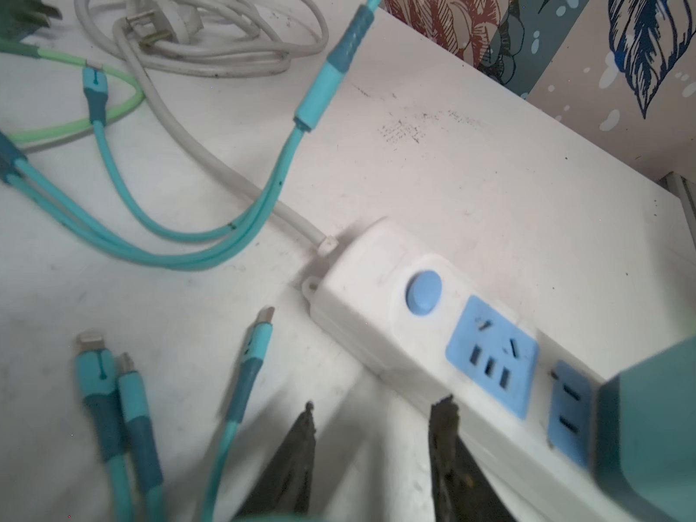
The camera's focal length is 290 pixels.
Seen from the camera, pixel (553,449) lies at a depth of 9.5 cm.
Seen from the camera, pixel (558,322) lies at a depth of 16.5 cm.
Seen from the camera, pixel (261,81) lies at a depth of 22.7 cm.
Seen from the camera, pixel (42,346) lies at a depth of 10.5 cm.
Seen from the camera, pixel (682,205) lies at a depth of 31.3 cm.
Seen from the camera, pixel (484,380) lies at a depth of 10.3 cm.
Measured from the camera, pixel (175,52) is 20.4 cm away.
